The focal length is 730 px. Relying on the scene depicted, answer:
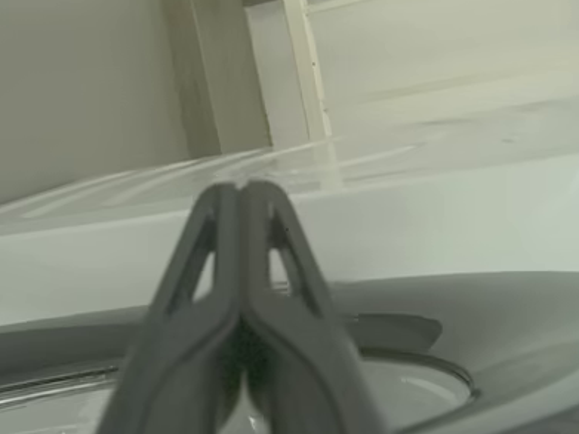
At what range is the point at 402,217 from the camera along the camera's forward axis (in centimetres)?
45.7

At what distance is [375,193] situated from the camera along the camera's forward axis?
0.46 m

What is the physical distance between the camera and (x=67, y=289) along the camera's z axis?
0.53 m

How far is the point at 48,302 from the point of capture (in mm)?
533

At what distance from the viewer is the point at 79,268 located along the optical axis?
0.52m

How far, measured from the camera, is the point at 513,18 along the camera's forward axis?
1206 mm

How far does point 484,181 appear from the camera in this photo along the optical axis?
441 millimetres
